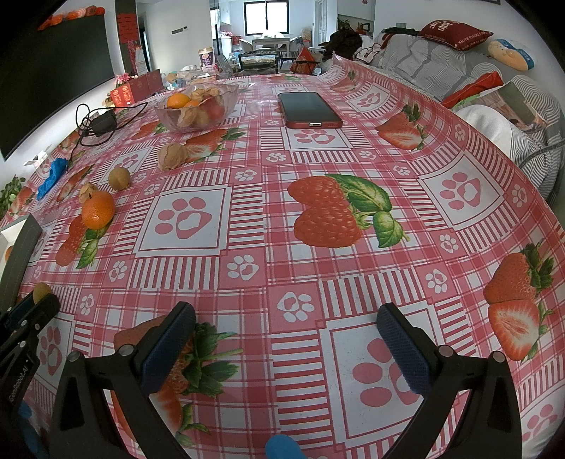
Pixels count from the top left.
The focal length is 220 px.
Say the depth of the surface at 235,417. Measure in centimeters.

7.8 cm, roughly.

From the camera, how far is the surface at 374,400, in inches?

It's roughly 3.2 in from the lens.

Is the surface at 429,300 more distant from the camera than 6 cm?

Yes.

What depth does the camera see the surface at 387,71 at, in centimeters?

Close to 137.5 cm.

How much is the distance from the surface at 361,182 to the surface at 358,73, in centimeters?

It's about 34.1 cm.

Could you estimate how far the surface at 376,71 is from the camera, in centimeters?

26.8 cm from the camera.

